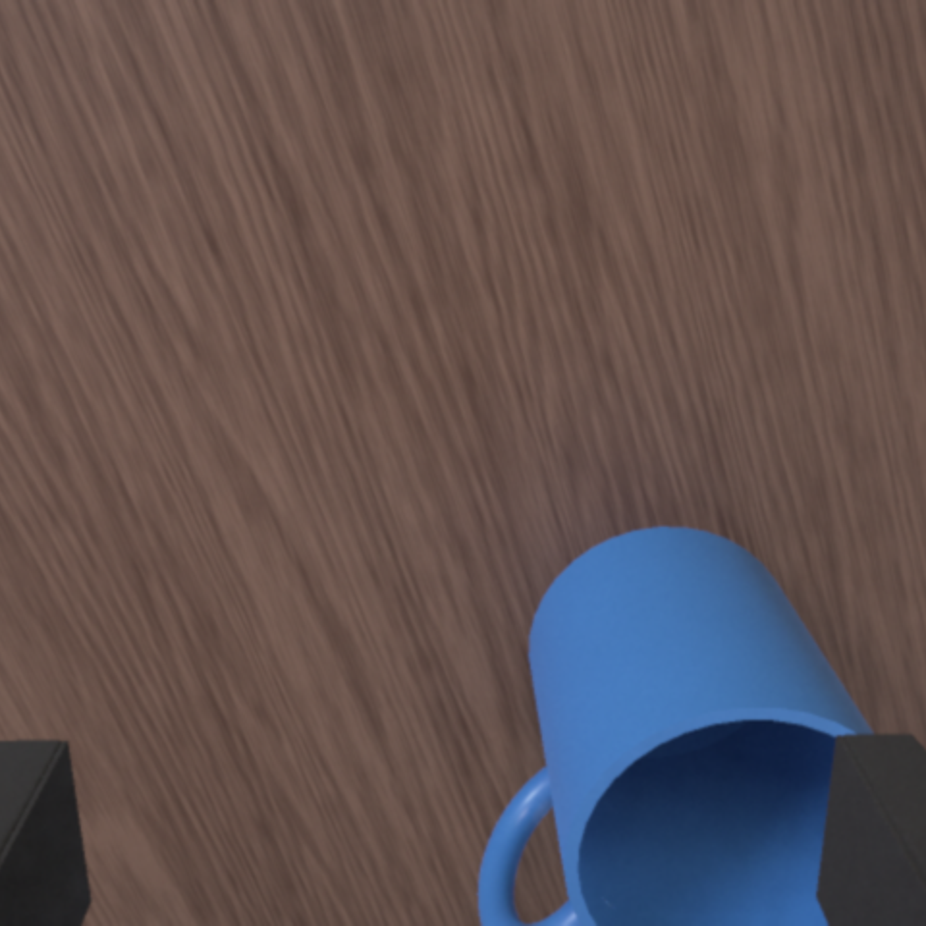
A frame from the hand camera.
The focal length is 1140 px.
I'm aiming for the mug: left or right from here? right
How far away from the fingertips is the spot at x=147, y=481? 20.3 cm
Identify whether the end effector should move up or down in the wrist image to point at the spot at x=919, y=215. up
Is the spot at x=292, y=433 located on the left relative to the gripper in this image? yes
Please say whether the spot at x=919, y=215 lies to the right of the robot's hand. yes
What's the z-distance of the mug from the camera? 32.9 cm
